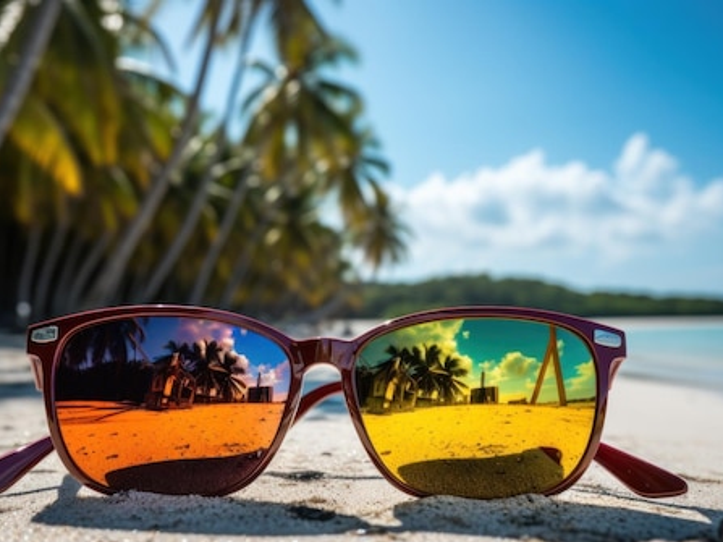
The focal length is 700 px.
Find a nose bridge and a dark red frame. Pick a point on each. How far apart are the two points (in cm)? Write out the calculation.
Nose bridge: pixel (327, 351), depth: about 17.6 cm
Dark red frame: pixel (298, 402), depth: about 17.6 cm
Difference in the image plane: about 1.5 cm
Depth difference = 17.6 - 17.6 = 0.0 cm
Distance = sqrt(difference in the image plane^2 + depth difference^2) = sqrt(1.5^2 + 0.0^2) = 1.5 cm
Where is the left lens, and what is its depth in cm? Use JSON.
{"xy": [477, 405], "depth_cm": 17.3}
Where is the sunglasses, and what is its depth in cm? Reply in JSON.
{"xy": [390, 390], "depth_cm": 17.5}
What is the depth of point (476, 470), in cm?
17.0
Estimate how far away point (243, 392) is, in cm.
17.3
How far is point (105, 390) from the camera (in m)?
0.169
